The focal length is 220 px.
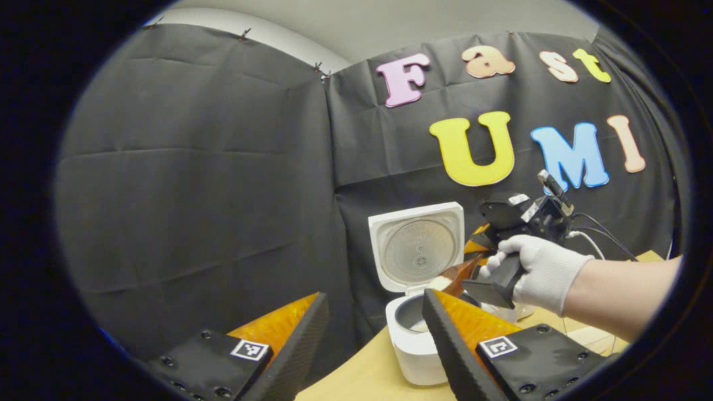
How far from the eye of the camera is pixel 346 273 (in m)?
1.04

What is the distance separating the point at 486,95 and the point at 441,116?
25.6 cm

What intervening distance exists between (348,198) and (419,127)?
531mm

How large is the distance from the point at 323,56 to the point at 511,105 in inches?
98.44

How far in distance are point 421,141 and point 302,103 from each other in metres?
0.69

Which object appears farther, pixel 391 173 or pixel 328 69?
pixel 328 69

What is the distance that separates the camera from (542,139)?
0.60m

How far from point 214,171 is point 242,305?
56.9 cm

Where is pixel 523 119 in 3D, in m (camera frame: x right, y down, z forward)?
(0.705, -0.401, 0.643)

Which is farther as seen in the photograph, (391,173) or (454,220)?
(391,173)

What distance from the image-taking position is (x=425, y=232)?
550 mm

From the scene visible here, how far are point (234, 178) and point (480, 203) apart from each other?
38.86 inches

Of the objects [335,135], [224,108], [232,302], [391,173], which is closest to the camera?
[232,302]

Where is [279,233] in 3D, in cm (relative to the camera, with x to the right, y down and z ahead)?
(-32.0, 15.5, 83.9)

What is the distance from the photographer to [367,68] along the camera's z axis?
1075 mm

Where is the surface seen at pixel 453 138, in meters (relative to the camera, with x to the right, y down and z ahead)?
(0.408, -0.302, 0.809)

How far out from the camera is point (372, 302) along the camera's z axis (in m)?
1.04

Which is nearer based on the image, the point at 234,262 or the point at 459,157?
the point at 234,262

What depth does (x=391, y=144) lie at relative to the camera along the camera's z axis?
3.207 feet

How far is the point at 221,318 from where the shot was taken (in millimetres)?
544

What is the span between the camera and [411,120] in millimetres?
925

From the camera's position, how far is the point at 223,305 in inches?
22.53

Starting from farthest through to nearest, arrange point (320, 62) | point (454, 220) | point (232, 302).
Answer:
point (320, 62) → point (232, 302) → point (454, 220)
